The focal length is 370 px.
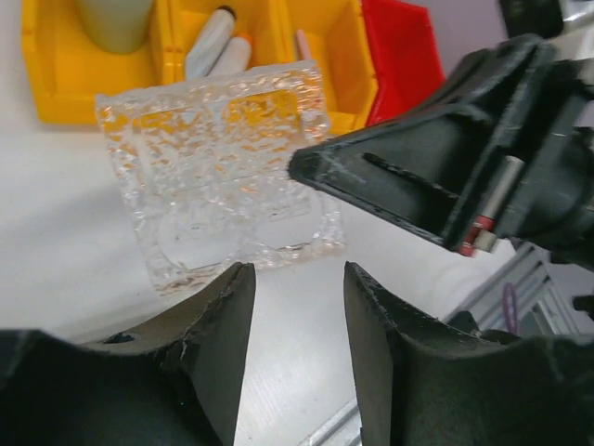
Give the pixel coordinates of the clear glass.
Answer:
(213, 167)

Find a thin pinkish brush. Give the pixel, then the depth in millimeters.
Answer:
(302, 44), 491 millimeters

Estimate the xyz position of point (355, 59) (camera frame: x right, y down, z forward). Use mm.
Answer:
(76, -217, 470)

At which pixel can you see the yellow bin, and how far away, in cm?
(56, 74), 36.7 cm

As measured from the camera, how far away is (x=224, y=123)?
162 mm

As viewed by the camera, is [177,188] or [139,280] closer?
[177,188]

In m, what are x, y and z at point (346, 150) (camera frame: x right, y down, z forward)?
(0.023, -0.035, 0.169)

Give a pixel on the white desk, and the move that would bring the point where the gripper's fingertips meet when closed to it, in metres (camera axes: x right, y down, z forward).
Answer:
[56,242], offset (-0.230, -0.003, 0.194)

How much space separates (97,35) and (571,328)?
0.82 meters

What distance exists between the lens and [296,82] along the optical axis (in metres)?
0.16

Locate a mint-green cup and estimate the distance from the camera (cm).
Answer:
[111,19], 34.5 cm

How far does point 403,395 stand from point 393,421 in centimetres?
1.0

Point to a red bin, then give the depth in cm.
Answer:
(399, 56), 55.9 cm

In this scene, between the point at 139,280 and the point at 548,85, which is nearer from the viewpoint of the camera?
the point at 548,85

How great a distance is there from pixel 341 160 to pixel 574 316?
0.67m

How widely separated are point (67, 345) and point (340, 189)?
14.5 centimetres

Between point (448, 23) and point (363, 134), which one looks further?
point (448, 23)

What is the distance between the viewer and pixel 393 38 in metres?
0.56

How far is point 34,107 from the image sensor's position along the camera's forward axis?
14.15 inches

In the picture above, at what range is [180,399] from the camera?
0.204 feet

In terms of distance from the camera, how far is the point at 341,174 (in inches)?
6.75

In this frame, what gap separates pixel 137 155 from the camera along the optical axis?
160 millimetres

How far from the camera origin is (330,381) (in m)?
0.43
